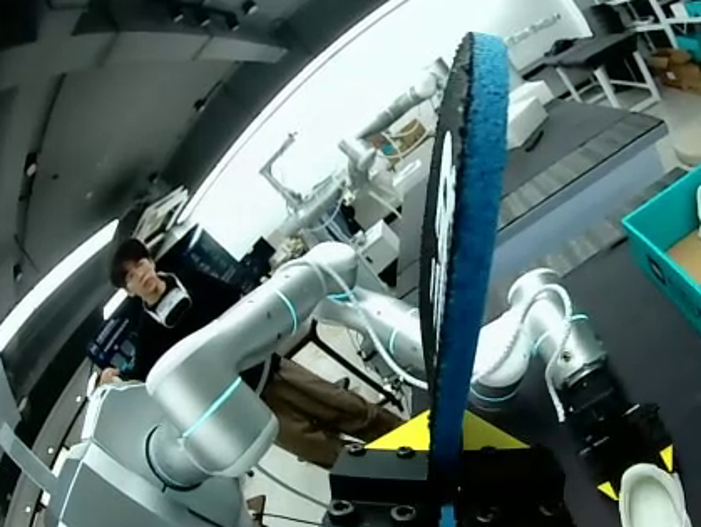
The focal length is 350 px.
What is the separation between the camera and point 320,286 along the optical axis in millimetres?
673

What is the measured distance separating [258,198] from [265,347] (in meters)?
4.970

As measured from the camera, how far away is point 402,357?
0.640 meters

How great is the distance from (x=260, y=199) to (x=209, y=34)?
9.511 ft

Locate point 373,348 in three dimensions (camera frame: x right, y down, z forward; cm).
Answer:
(13.6, 53.2, 216.2)

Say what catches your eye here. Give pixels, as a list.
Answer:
- insole (457, 291)

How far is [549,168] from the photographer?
3.990ft

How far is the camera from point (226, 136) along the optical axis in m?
4.753

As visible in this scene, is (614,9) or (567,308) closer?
(567,308)

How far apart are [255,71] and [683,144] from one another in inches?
190.39

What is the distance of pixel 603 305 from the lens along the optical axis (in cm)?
58.7

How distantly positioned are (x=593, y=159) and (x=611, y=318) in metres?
0.775

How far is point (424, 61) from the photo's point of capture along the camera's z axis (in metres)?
3.922

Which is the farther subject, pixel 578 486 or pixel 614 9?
pixel 614 9

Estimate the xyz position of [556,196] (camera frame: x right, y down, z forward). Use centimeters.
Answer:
(70.5, -24.8, 106.4)

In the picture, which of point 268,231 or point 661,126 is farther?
point 268,231

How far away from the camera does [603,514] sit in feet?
1.018

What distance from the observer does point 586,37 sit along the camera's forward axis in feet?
9.865
